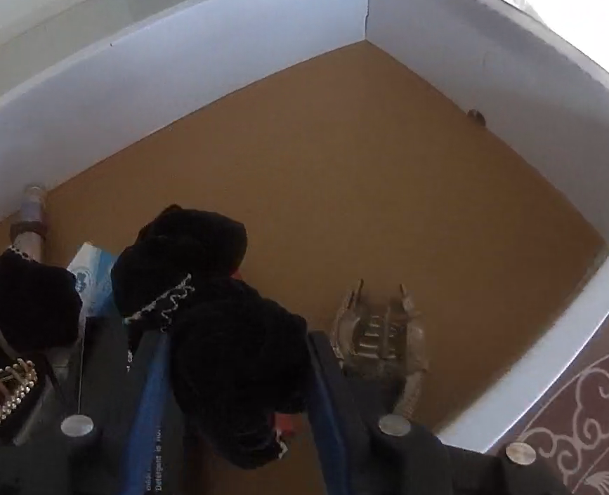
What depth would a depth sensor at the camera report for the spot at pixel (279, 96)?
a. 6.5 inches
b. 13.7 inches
b
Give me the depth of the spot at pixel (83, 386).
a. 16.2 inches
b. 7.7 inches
b
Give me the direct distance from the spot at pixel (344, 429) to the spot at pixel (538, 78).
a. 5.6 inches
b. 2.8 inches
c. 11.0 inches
c
